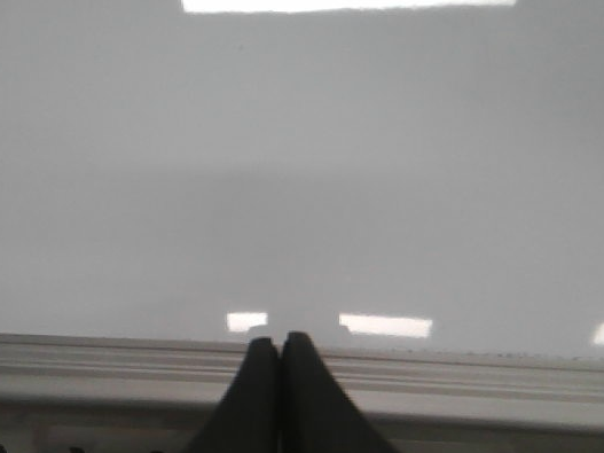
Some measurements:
Kindly provide the distance between the point at column 142, row 101 and the point at column 352, row 389. (in centimeters) Tell me briefly.

That's roughly 11.4 centimetres.

Is the point at column 142, row 101 nearer than 40 centimetres to the camera or not?

Yes.

How far does the point at column 125, row 271 lie from the point of view of this shot (centimeters)? Tell me briefly.

Close to 18.1 centimetres.

Depth reading at the point at column 120, row 326 (centimeters)? Tell me briefly.

Looks like 17.9 centimetres.

